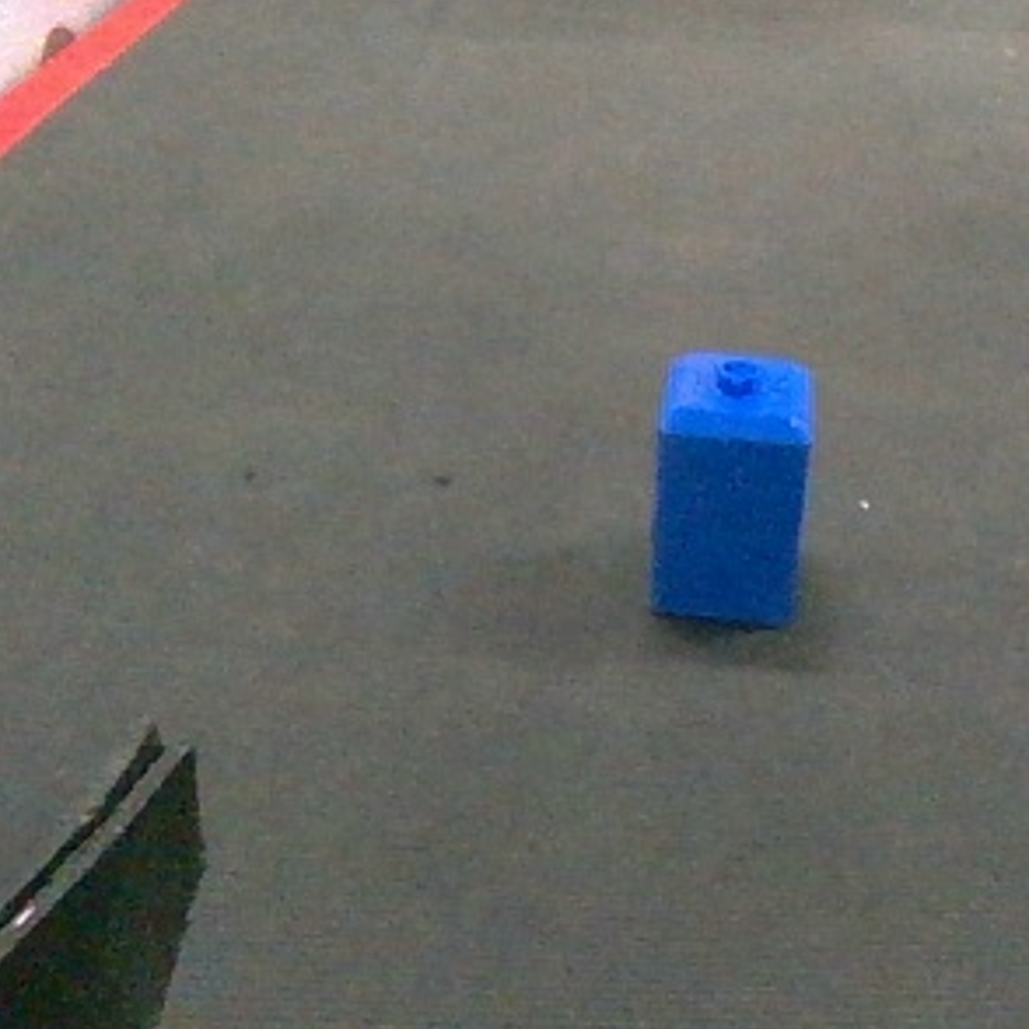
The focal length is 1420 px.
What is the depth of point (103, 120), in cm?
83.4
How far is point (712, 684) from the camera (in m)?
0.425
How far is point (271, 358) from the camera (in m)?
0.590
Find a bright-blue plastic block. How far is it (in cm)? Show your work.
Position in the image: (736, 411)
Opposite edges: (726, 620), (738, 358)
Apparent size = √((738 − 726)² + (620 − 358)²) = 262 px
Actual size ≈ 8.3 cm
Distance = focal length × actual size ÷ apparent size = 1420 × 8.3 ÷ 262 = 45.0 cm
